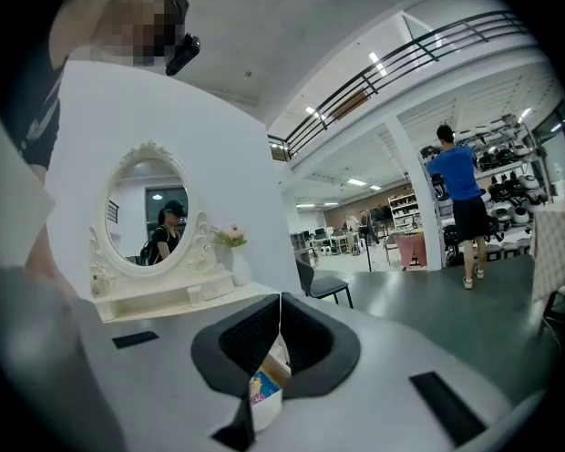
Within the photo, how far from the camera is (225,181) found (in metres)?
0.78

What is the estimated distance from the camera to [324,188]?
14.192 ft

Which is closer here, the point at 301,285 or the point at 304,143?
the point at 301,285

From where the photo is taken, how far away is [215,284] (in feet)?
1.71

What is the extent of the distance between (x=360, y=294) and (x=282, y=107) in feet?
16.17

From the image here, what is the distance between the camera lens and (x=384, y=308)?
113.7 cm

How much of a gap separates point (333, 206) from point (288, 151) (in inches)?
109.69

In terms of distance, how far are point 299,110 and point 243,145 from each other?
14.488ft

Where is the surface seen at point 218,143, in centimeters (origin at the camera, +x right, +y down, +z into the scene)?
(-42.9, -55.4, 79.1)

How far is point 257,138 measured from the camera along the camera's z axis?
1.03 m

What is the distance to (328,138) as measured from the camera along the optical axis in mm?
2380

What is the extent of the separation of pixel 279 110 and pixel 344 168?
263.0cm

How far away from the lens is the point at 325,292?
3.636 feet

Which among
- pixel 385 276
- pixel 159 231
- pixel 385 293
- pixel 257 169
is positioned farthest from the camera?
pixel 385 276

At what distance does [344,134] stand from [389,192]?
392.0 centimetres

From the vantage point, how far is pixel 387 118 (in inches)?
58.31

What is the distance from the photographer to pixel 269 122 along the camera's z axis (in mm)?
3933

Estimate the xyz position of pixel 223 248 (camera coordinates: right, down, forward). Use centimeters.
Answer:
(-31.1, 11.9, 69.2)

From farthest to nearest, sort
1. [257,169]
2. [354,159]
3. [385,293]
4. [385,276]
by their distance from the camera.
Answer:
[354,159], [385,276], [385,293], [257,169]

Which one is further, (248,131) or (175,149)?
(248,131)

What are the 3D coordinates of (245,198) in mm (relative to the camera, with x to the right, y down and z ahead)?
(-234, -177, 847)

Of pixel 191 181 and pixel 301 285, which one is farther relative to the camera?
pixel 301 285

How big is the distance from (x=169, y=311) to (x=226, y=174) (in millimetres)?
773
